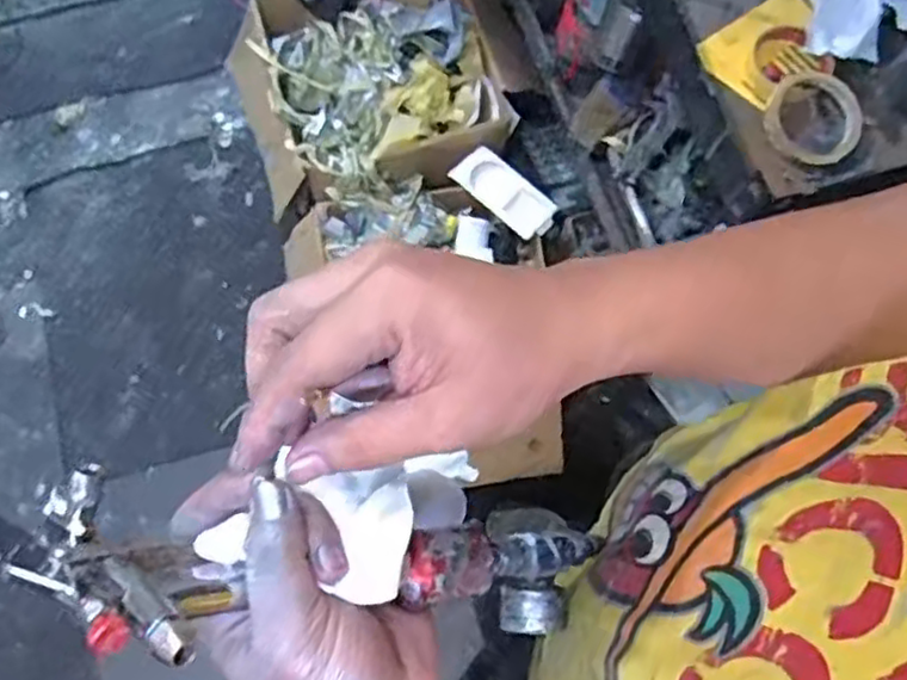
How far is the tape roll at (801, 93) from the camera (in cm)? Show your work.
Edges: (762, 118), (863, 118)
Physical size ≈ 9.8 cm
Size in pixels = 863 − 762 = 101 px
Focal length ≈ 780 px
Distance from the camera = focal length × physical size / size in pixels = 780 × 9.8 / 101 = 75.7 cm
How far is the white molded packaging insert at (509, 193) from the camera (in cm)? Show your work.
Edges: (462, 159), (548, 230)
Physical size ≈ 17.7 cm
Size in pixels = √((548 − 462)² + (230 − 159)²) = 112 px
Distance from the camera = focal length × physical size / size in pixels = 780 × 17.7 / 112 = 123.3 cm
